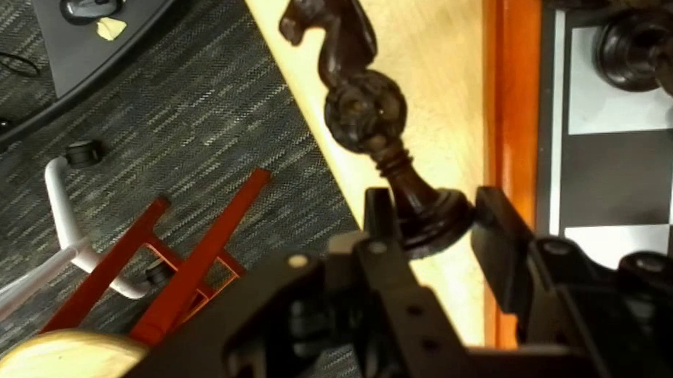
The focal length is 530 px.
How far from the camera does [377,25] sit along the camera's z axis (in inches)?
8.62

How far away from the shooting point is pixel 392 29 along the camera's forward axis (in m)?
0.219

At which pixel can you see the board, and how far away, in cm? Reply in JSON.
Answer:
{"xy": [515, 50], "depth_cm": 20.5}

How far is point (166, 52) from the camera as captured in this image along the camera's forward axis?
1.232 metres

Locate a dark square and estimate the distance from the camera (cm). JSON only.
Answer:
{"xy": [617, 176], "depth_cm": 21.6}

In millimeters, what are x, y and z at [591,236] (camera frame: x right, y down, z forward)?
(108, 20, 227)

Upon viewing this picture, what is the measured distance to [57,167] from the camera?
1.285 m

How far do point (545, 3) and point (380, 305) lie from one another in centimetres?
14.9

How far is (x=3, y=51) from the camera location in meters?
1.255

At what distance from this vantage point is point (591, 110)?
207 millimetres

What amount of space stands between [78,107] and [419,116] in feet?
4.201

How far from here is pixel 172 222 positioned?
4.586ft

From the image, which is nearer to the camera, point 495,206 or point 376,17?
point 495,206

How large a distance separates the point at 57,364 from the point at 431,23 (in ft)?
2.277

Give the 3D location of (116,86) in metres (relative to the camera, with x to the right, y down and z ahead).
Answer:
(-0.528, -0.247, 1.280)

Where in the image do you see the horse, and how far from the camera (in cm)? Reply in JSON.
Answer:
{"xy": [366, 111], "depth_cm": 15.0}

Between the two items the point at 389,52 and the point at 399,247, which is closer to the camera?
the point at 399,247

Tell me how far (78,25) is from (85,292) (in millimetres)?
533

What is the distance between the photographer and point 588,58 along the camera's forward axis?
0.654ft

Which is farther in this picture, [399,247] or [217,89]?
[217,89]
